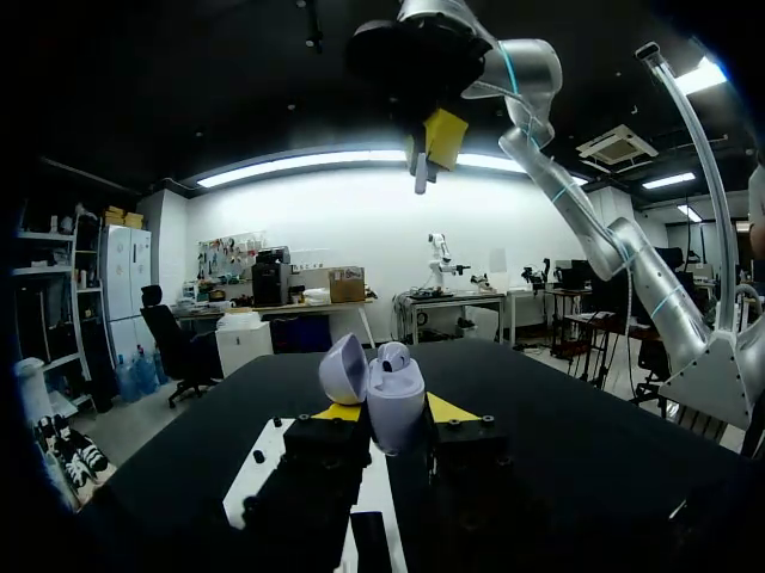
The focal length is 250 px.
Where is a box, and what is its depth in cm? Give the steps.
Pixel: (347, 279)
Edge pixels: (345, 268), (347, 301)
Size in the image = √((347 - 345)² + (301 - 268)²) = 33 px
Actual size ≈ 33.0 cm
Depth = focal length × actual size / size in the image = 250 × 33.0 / 33 = 250.0 cm
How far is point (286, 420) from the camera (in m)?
0.298
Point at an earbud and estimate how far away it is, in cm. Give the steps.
Pixel: (395, 358)
Edge pixels: (379, 361), (408, 351)
Size in the image = √((408 - 379)² + (361 - 351)²) = 31 px
Actual size ≈ 1.4 cm
Depth = focal length × actual size / size in the image = 250 × 1.4 / 31 = 11.3 cm
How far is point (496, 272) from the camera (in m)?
2.845
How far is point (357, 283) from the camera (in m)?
2.462
